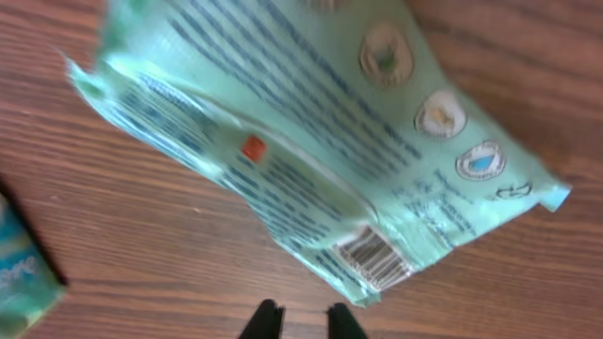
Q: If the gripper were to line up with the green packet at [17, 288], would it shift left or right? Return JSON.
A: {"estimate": "left"}
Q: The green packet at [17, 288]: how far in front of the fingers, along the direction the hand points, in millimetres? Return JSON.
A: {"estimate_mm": 43}
